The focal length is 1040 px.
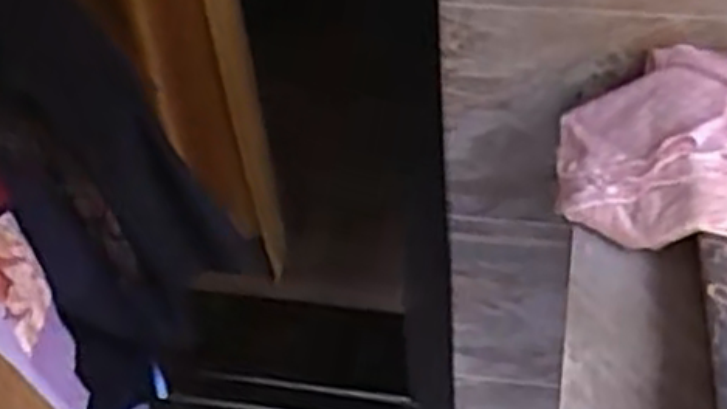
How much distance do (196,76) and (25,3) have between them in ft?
1.534

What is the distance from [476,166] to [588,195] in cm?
28.4

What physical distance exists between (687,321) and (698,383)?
6.6cm

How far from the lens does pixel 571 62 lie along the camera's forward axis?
1.083m

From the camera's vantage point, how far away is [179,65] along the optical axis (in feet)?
5.021

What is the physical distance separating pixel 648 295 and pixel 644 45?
1.020 feet

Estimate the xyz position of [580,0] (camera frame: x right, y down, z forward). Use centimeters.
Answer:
(21.8, -20.5, 103.7)

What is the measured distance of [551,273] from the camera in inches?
50.05

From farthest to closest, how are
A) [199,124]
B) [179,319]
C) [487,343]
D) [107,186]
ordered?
[199,124] → [487,343] → [179,319] → [107,186]

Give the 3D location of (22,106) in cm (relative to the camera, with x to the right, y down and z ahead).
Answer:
(-31.2, -9.0, 97.1)

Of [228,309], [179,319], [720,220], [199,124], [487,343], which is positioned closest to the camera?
[720,220]

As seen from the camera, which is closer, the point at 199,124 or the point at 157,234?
the point at 157,234

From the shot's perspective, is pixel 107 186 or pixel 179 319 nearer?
pixel 107 186

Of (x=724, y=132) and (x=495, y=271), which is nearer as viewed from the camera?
(x=724, y=132)

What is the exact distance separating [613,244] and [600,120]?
0.157 metres

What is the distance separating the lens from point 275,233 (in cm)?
179.9

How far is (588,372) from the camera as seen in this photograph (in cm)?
81.3

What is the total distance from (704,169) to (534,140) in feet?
0.948

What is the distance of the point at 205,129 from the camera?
5.278 ft

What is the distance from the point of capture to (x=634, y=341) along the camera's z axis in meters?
0.834

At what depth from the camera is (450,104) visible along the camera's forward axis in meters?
1.148

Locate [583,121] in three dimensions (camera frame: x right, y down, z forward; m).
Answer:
(0.215, -0.081, 1.011)

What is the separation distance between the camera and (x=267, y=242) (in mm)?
1784
